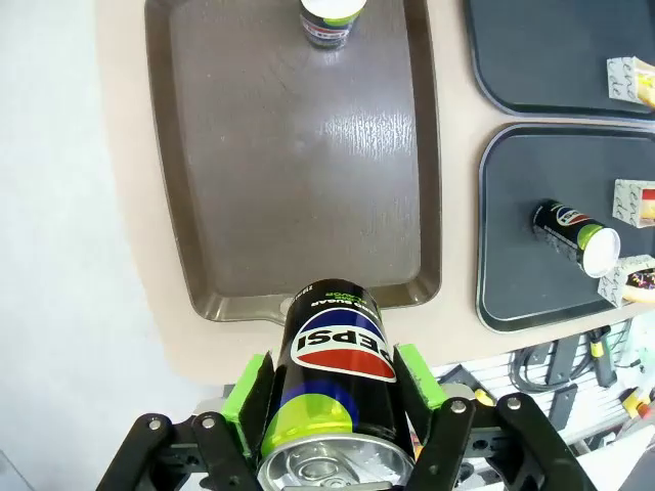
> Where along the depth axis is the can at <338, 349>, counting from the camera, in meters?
0.129 meters
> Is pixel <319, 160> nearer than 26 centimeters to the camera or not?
no
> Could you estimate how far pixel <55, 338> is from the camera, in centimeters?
131.1 centimeters
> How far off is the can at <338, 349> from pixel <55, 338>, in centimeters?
175.3 centimeters
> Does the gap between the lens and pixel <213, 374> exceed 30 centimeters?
yes
